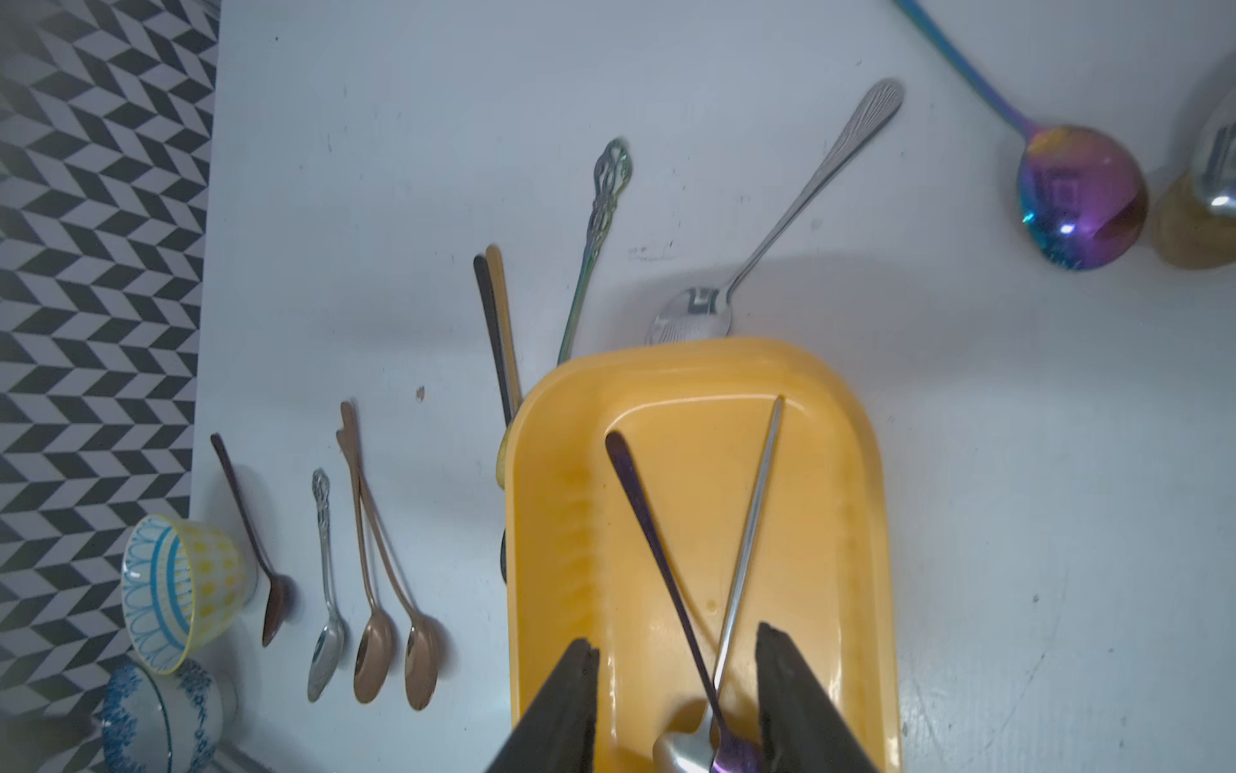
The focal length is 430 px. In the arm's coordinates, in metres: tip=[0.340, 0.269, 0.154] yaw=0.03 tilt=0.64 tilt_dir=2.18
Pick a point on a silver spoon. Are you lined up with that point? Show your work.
Silver spoon: at (752, 522)
Spot straight below the gripper: (650, 651)
Gap right in the picture ~ 0.001 m
Gap up in the picture ~ 0.002 m
Picture right, in the arm's axes = (cos(yaw), sin(yaw)) = (cos(0.03), sin(0.03)) = (1.000, 0.030)
Picture up, in the arm's axes = (-sin(yaw), cos(yaw)) = (-0.030, 1.000)
Move = gap right * picture right + gap up * picture up = 0.001 * (1.000, 0.030) + 0.002 * (-0.030, 1.000) = (0.001, 0.002) m
Goal = tip + move = (0.340, 0.269) + (0.001, 0.002) = (0.341, 0.271) m
Length of the move = sqrt(0.001**2 + 0.002**2) = 0.002 m
Lined up (within 0.02 m)? 0.002 < 0.02, so yes
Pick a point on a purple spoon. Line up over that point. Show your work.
Purple spoon: at (653, 529)
Spot straight below the gripper: (650, 651)
Gap right in the picture ~ -0.053 m
Gap up in the picture ~ -0.006 m (measured in the arm's xy plane; from this camera angle, the point appears above the landing spot)
Picture right, in the arm's axes = (cos(yaw), sin(yaw)) = (cos(0.03), sin(0.03)) = (1.000, 0.030)
Picture up, in the arm's axes = (-sin(yaw), cos(yaw)) = (-0.030, 1.000)
Move = gap right * picture right + gap up * picture up = -0.053 * (1.000, 0.030) + (-0.006) * (-0.030, 1.000) = (-0.053, -0.008) m
Goal = tip + move = (0.340, 0.269) + (-0.053, -0.008) = (0.287, 0.261) m
Length of the move = sqrt((-0.053)**2 + (-0.008)**2) = 0.054 m
Lined up to begin with (within 0.02 m)? 0.054 >= 0.02, so no
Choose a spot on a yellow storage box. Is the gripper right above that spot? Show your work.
Yellow storage box: at (555, 508)
Spot straight below the gripper: (650, 651)
Gap right in the picture ~ -0.096 m
Gap up in the picture ~ 0.006 m
Picture right, in the arm's axes = (cos(yaw), sin(yaw)) = (cos(0.03), sin(0.03)) = (1.000, 0.030)
Picture up, in the arm's axes = (-sin(yaw), cos(yaw)) = (-0.030, 1.000)
Move = gap right * picture right + gap up * picture up = -0.096 * (1.000, 0.030) + 0.006 * (-0.030, 1.000) = (-0.096, 0.003) m
Goal = tip + move = (0.340, 0.269) + (-0.096, 0.003) = (0.244, 0.272) m
Length of the move = sqrt((-0.096)**2 + 0.003**2) = 0.096 m
Lined up (within 0.02 m)? 0.096 >= 0.02, so no
